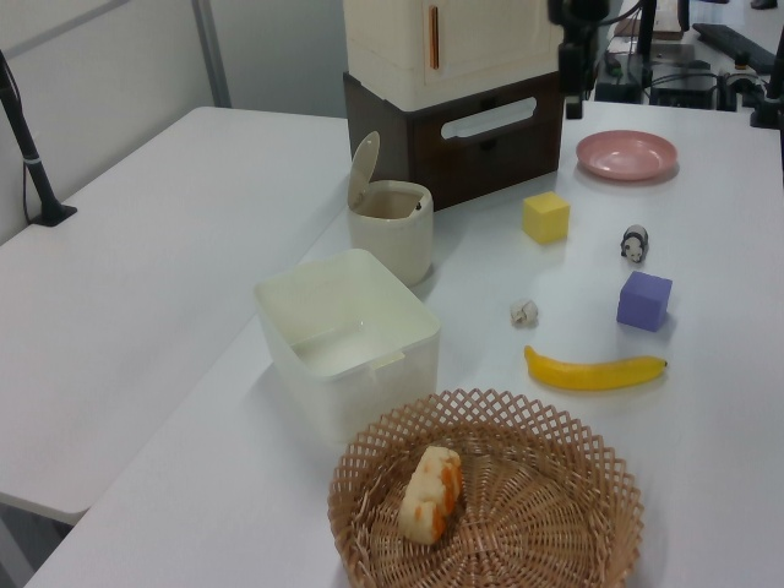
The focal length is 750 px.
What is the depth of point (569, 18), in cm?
89.6
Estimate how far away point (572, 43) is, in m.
0.897
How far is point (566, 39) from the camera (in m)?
0.910
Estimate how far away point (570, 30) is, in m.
0.903
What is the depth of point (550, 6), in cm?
90.8
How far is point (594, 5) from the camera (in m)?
0.884
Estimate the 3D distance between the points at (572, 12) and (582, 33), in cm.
2.9
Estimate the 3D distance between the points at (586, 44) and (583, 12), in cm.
4.6
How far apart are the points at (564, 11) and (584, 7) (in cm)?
2.4
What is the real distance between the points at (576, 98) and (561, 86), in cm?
3.3
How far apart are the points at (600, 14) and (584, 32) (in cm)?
2.8
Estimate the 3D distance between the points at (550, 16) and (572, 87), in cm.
9.2
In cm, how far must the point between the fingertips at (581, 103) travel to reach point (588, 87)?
4.2
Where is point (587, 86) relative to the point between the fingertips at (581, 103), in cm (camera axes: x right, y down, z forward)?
1.5, -3.0, 2.6
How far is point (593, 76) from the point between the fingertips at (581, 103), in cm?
4.7
